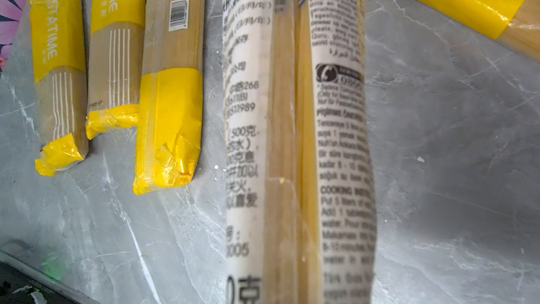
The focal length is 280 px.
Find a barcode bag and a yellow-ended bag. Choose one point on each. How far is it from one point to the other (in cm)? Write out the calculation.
Barcode bag: pixel (171, 94), depth: about 31.8 cm
Yellow-ended bag: pixel (55, 6), depth: about 41.1 cm
Offset across the image: about 25.0 cm
Depth offset = 41.1 - 31.8 = 9.3 cm
Distance = sqrt(offset across the image^2 + depth offset^2) = sqrt(25.0^2 + 9.3^2) = 26.7 cm
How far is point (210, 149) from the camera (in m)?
0.328
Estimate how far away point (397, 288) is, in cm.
24.8
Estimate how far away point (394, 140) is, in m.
0.268
